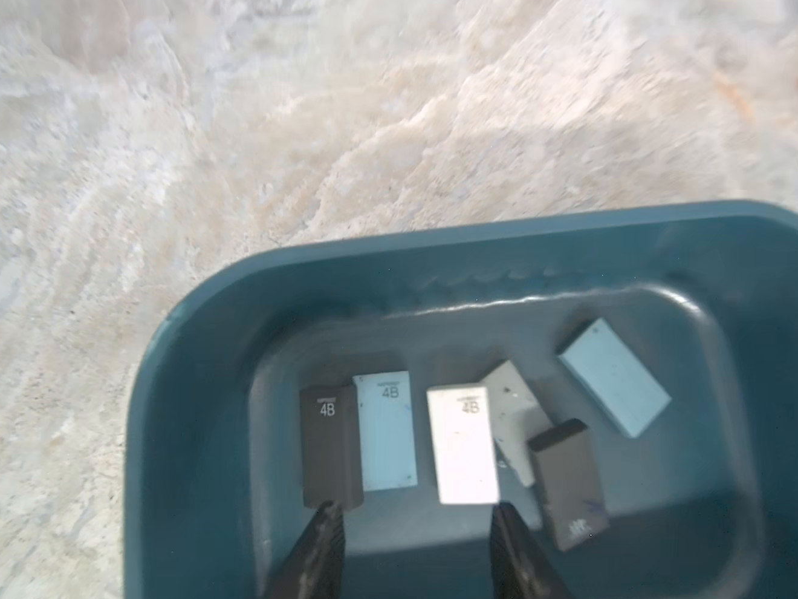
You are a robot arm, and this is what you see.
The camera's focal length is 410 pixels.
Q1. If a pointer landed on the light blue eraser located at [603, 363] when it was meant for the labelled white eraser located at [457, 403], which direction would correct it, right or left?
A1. left

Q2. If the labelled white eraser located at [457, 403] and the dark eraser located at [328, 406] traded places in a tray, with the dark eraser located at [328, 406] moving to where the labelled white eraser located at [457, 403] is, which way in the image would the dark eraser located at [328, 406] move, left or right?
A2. right

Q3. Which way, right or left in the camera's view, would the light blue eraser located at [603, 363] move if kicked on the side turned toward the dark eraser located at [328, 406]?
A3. right

